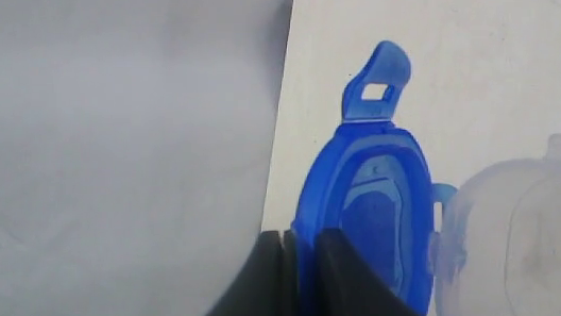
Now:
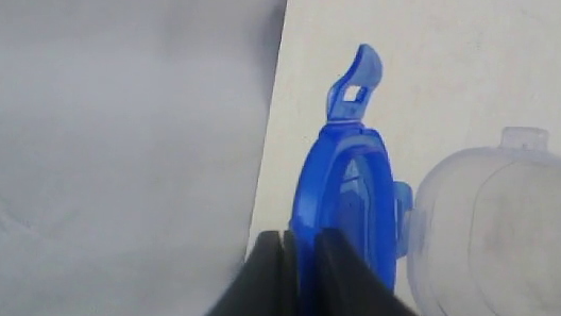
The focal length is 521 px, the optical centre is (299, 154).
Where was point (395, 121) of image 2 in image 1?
[412, 124]
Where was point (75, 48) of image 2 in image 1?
[70, 52]
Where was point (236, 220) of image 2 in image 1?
[244, 230]
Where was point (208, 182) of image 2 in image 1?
[214, 191]
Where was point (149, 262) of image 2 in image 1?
[153, 276]
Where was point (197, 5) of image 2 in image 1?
[198, 4]
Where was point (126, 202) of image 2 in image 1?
[128, 214]
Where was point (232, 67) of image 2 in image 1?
[237, 69]
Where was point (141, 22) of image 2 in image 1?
[140, 24]
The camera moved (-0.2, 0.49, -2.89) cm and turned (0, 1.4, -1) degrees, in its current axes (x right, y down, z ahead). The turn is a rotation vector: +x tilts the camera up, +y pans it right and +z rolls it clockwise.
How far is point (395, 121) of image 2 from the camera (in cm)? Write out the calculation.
Same point in image 1: (412, 124)
Lens distortion: small
Corrected for the turn = (412, 124) rotated by (0, -1.4, 1) degrees = (399, 126)
Disparity in y = 126 - 121 = 5 px, too small to triangulate
Depth: about 42.5 cm
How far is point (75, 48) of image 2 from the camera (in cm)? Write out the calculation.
Same point in image 1: (70, 52)
Lens distortion: small
Corrected for the turn = (70, 52) rotated by (0, -1.4, 1) degrees = (56, 47)
Disparity in x = 56 - 75 = -19 px
Pixels from centre = 56 - 299 = -243 px
Depth = (focal length * move right - pixels from centre * move ahead) / disparity = (521 * (-0.2) - (-243) * (-2.89)) / (-19) = (-104.2 - 702.27) / (-19) = -806.47 / (-19) = 42.4 cm
